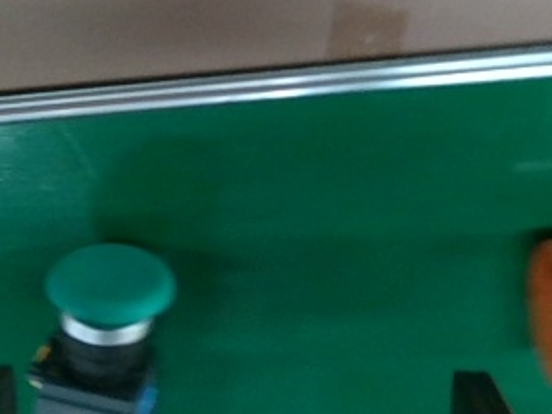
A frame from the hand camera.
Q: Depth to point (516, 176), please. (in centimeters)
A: 23.4 centimeters or so.
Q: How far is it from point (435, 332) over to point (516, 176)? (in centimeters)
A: Roughly 6.1 centimeters.
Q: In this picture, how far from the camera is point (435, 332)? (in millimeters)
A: It's roughly 257 millimeters from the lens.
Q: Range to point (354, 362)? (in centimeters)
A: Roughly 26.3 centimeters.
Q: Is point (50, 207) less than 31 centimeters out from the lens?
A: Yes.
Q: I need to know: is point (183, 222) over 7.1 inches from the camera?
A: Yes.
